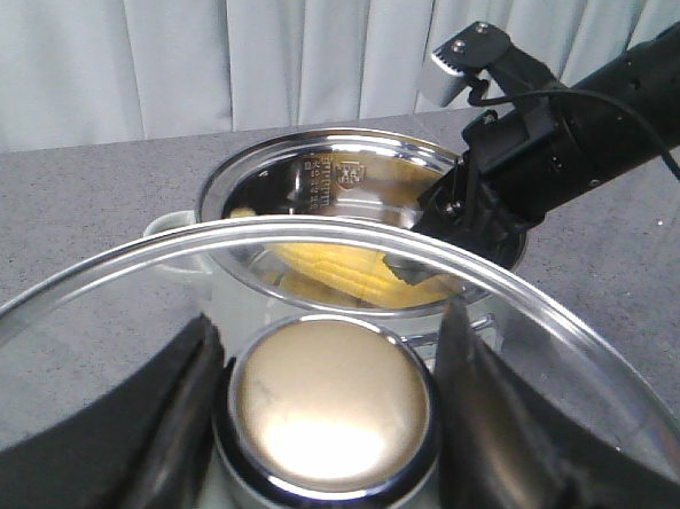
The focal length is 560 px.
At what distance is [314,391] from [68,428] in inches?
1.65

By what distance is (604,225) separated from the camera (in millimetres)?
645

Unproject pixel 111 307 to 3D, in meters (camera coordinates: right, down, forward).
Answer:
(-0.188, 0.044, 0.469)

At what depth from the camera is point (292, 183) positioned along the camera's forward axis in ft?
1.578

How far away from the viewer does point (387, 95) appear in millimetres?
828

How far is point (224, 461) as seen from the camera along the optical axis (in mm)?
97

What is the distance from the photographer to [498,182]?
0.325 meters

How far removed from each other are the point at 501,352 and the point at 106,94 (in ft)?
2.075

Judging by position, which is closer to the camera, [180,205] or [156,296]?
[156,296]

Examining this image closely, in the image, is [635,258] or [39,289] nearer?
[39,289]

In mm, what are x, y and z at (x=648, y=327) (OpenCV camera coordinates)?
(280, 66, 516)

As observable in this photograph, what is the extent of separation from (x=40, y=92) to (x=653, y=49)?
0.640 metres

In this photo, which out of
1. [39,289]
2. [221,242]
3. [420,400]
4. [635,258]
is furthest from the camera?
[635,258]

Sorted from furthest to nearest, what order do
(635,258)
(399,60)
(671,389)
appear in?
(399,60) → (635,258) → (671,389)

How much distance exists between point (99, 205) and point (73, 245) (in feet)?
0.230

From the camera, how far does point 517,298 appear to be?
19.3 centimetres

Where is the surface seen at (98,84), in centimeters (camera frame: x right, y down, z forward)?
(-29.0, -20.4, 67.3)

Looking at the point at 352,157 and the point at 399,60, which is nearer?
the point at 352,157

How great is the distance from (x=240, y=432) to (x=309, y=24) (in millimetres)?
700

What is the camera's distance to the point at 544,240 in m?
0.615

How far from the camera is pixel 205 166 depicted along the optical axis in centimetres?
69.1

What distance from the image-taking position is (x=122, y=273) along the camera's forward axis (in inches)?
7.11
